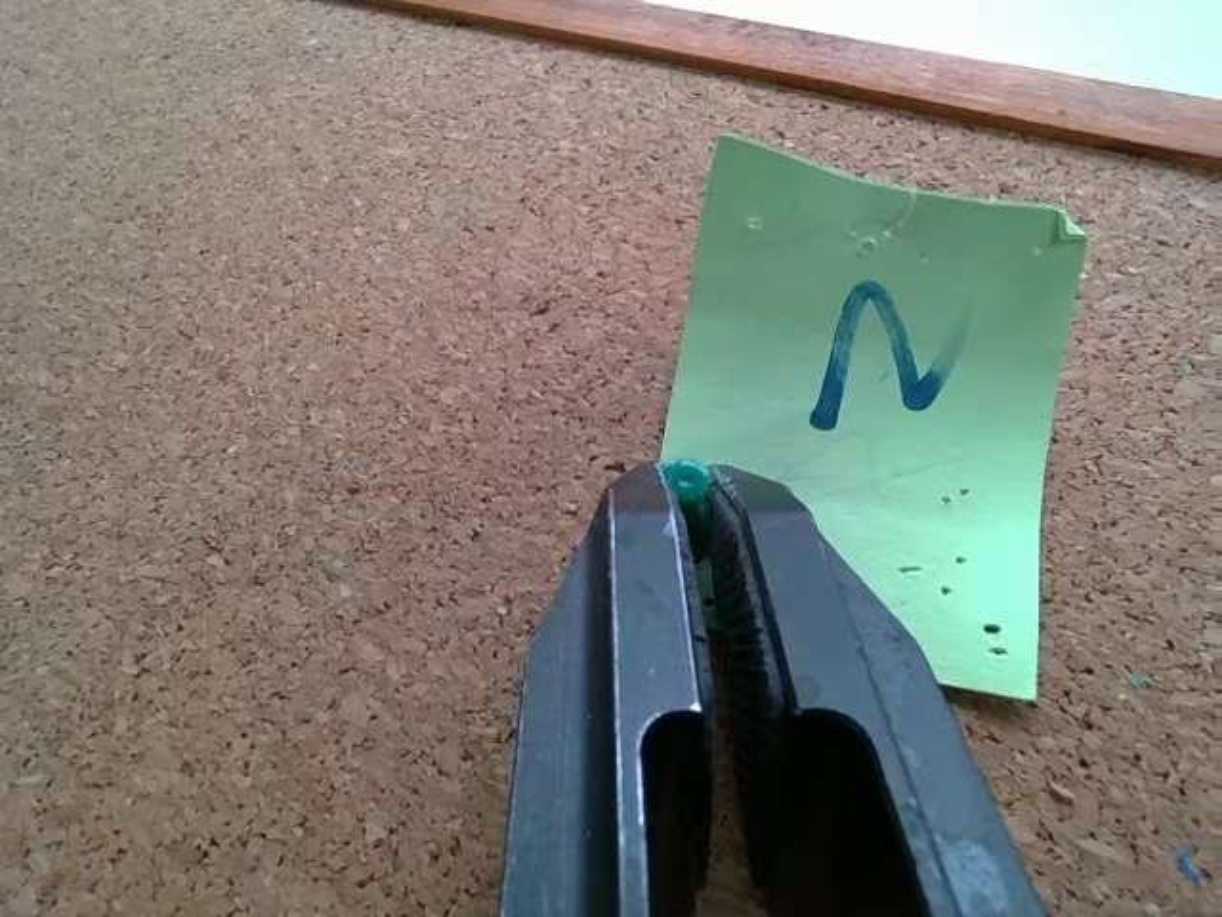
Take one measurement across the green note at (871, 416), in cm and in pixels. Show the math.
True span ≈ 5.3 cm
Opposite edges: (675, 384), (1046, 446)
Apparent span = √((1046 − 675)² + (446 − 384)²) = 376 px
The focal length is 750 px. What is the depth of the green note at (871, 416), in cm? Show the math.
Distance = focal length × true span / apparent span = 750 × 5.3 / 376 = 10.6 cm
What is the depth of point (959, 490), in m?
0.10
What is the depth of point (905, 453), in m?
0.11
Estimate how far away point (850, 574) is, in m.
0.07
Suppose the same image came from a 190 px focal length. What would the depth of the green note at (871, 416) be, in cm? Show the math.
Distance = focal length × true span / apparent span = 190 × 5.3 / 376 = 2.7 cm
